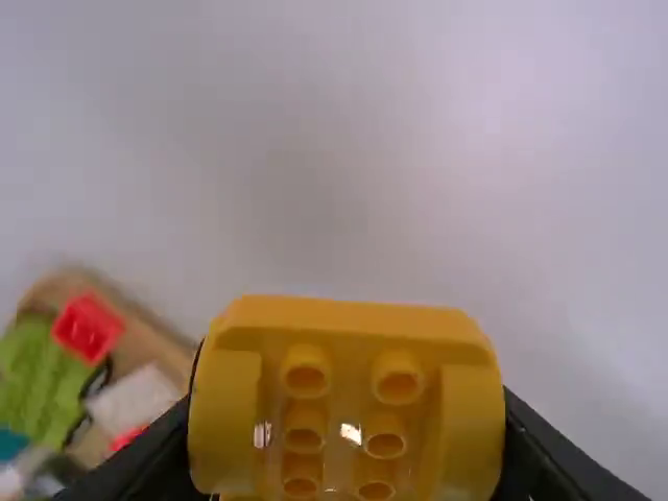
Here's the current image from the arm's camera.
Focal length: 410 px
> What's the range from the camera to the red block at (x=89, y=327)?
Approximately 24.0 centimeters.
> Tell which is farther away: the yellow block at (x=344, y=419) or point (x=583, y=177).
It would be point (x=583, y=177).
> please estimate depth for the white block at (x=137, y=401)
It's roughly 26.8 centimeters from the lens.
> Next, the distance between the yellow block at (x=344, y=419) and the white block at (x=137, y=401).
My estimate is 24.7 centimeters.
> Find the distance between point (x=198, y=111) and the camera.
I'd estimate 20.6 centimeters.
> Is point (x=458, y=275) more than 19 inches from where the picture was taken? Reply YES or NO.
NO.
